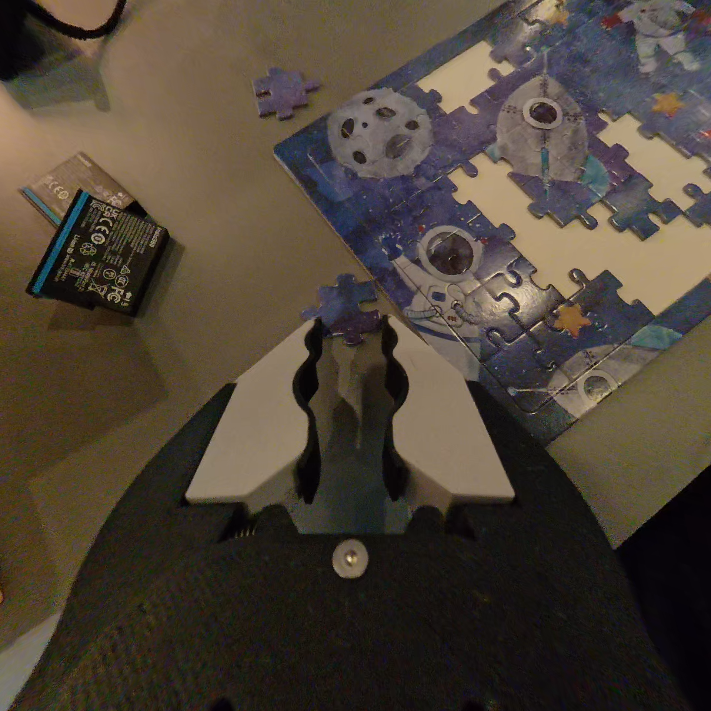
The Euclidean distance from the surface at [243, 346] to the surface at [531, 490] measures 0.13 metres.
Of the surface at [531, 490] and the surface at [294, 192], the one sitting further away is the surface at [294, 192].
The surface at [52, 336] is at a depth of 0.16 metres.
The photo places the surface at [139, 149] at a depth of 0.18 metres.
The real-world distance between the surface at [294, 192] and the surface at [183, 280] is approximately 0.08 metres.
